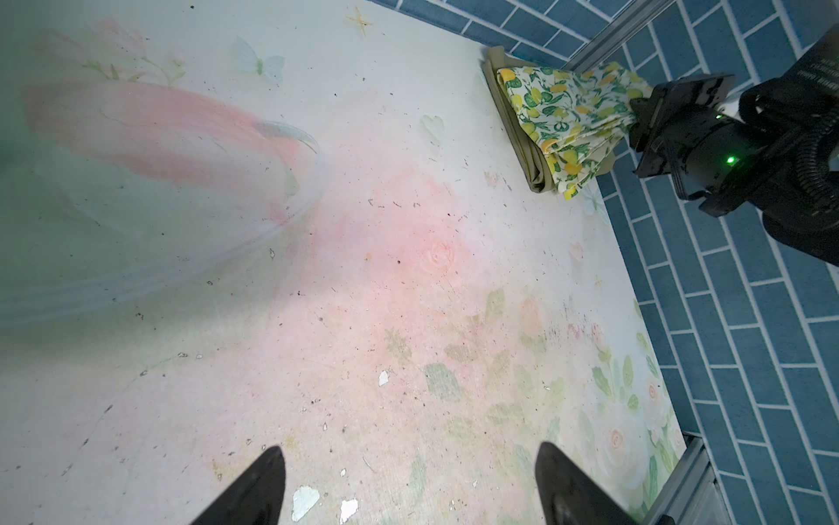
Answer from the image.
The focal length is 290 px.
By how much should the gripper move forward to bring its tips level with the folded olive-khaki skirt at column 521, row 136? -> Close to 409 mm.
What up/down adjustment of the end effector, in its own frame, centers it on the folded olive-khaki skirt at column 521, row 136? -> It's 63 mm up.
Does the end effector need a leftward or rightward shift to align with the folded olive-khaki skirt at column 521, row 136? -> Right, as far as I can tell.
